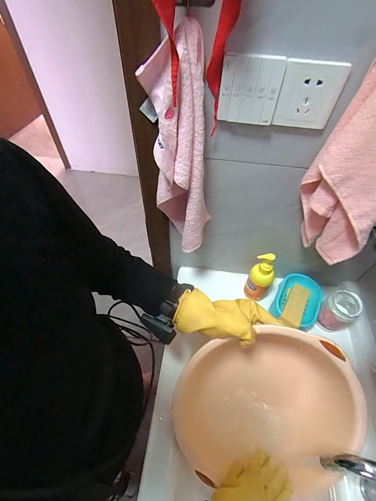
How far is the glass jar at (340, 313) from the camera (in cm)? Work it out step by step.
Edge pixels: (319, 310), (362, 310)
Actual size ~ 11.0 cm
Size in the image = 362 - 319 = 43 px
Focal length ~ 250 px
Depth = focal length * actual size / size in the image = 250 * 11.0 / 43 = 64.0 cm
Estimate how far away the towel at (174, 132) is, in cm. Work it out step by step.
Edge pixels: (182, 18), (190, 252)
Actual size ~ 41.4 cm
Size in the image = sqrt((190 - 182)**2 + (252 - 18)**2) = 234 px
Depth = focal length * actual size / size in the image = 250 * 41.4 / 234 = 44.2 cm
